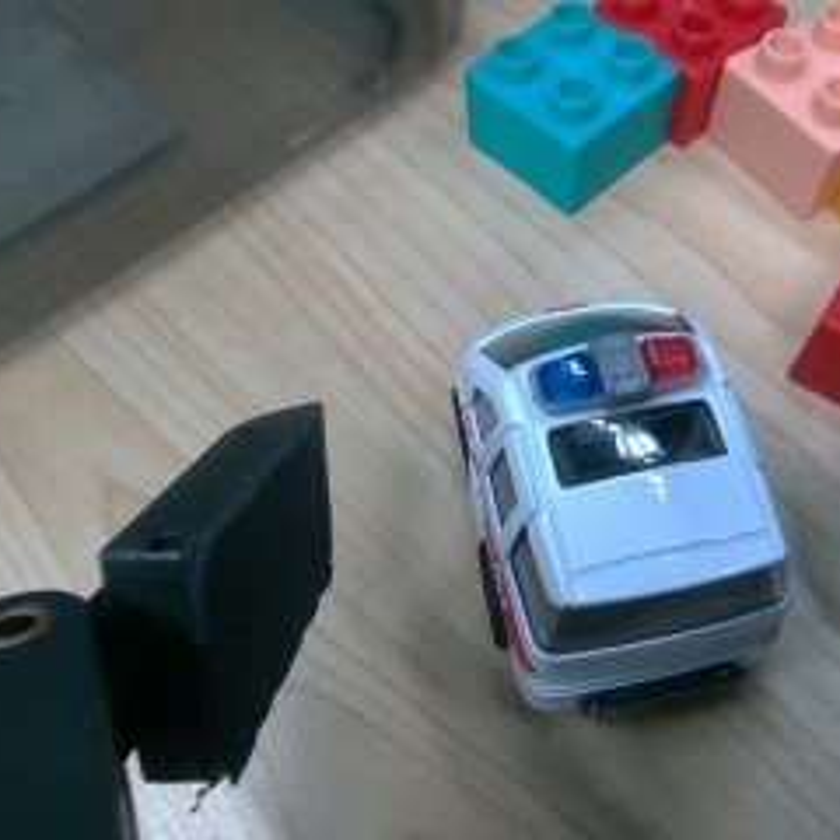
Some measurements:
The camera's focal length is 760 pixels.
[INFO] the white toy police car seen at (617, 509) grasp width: 3.9 centimetres
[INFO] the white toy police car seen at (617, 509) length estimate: 5.7 centimetres
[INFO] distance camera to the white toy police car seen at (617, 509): 9.0 centimetres
